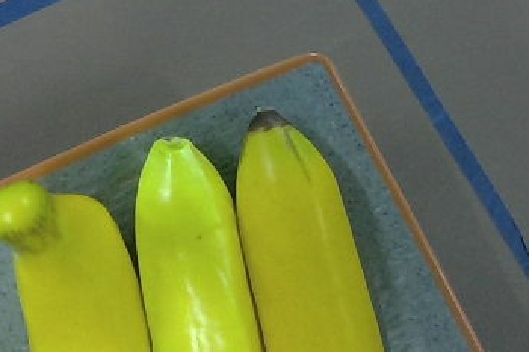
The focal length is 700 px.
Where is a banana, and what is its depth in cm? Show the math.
Location: (77, 281)
Endpoints: (26, 327), (139, 300)
Span in the image = sqrt((139 - 26)^2 + (327 - 300)^2) = 116 px
True span: about 3.4 cm
Depth = focal length * true span / span in the image = 700 * 3.4 / 116 = 20.5 cm
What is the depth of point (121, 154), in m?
0.245
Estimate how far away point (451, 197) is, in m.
0.337
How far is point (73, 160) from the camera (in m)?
0.241
